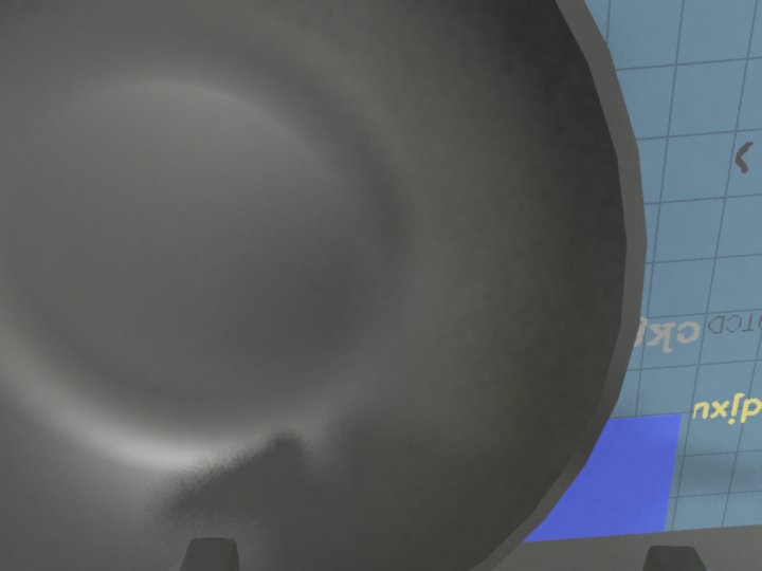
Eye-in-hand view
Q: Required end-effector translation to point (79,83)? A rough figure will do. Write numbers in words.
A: Left: seven centimetres, then up: seven centimetres, then forward: four centimetres.
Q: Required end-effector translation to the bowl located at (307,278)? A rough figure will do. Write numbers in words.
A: Left: three centimetres, then up: three centimetres, then forward: four centimetres.
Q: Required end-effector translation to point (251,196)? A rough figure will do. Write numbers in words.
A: Left: four centimetres, then up: five centimetres, then forward: four centimetres.
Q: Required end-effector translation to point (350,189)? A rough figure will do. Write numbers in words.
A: Left: two centimetres, then up: five centimetres, then forward: four centimetres.
